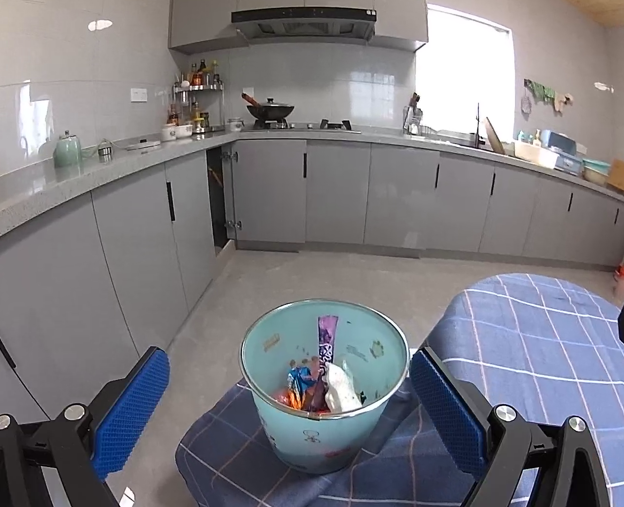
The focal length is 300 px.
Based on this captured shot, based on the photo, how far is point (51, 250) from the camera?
461mm

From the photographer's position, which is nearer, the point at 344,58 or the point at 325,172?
the point at 325,172

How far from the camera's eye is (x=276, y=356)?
1.521 ft

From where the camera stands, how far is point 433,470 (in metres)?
0.233

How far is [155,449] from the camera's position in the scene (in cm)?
68.3

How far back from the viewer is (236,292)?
5.068ft

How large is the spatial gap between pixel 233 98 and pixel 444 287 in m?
2.020

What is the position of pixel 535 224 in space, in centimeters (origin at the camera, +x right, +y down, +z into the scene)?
(169.4, -23.9, 181.1)

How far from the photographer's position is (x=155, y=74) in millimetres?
1546

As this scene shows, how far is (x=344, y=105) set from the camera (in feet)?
6.852

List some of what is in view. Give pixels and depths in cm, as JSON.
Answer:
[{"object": "round teal bin", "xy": [322, 426], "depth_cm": 29.5}, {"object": "purple wrapper", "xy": [326, 347], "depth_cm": 44.0}]

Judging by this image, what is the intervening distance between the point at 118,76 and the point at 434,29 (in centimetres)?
229.7

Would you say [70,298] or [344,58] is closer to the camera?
[70,298]

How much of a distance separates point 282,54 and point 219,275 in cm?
170.6

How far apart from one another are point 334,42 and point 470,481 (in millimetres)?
2472

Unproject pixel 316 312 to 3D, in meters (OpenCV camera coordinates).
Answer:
(0.007, 0.093, 0.472)

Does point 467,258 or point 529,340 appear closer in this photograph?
point 529,340

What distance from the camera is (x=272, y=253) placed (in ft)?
6.497
